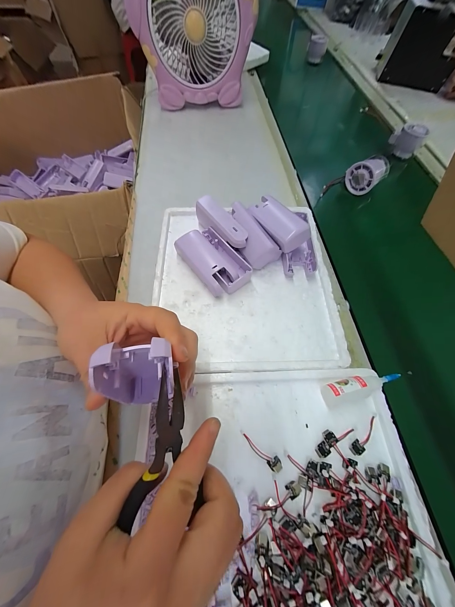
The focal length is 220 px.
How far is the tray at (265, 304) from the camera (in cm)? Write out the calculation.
Edge pixels: (152, 302), (336, 303)
Real span ~ 25.6 cm
Apparent span = sqrt((336 - 152)**2 + (303 - 302)**2) = 184 px
Distance from the camera = focal length * real span / apparent span = 220 * 25.6 / 184 = 30.6 cm
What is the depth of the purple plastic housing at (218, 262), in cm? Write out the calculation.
Edge pixels: (189, 231), (238, 289)
Real span ~ 11.1 cm
Apparent span = sqrt((238 - 189)**2 + (289 - 231)**2) = 76 px
Distance from the camera = focal length * real span / apparent span = 220 * 11.1 / 76 = 32.1 cm
